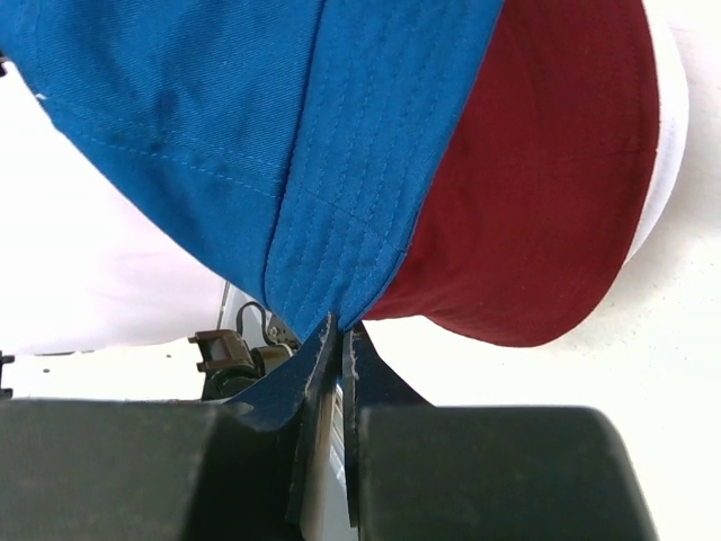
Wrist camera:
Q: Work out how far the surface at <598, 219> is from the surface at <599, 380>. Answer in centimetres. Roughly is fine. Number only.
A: 15
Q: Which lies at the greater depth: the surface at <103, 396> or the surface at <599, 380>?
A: surface at <103, 396>
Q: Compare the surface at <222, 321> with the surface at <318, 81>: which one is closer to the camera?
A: surface at <318, 81>
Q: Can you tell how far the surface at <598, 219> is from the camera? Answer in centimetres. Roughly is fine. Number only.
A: 19
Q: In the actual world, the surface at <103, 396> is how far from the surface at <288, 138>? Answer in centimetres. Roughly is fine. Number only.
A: 46
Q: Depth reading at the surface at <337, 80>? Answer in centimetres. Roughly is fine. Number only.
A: 12
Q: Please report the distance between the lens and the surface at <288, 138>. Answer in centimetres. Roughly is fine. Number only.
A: 13
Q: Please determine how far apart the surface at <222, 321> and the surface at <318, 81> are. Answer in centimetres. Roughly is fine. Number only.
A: 86
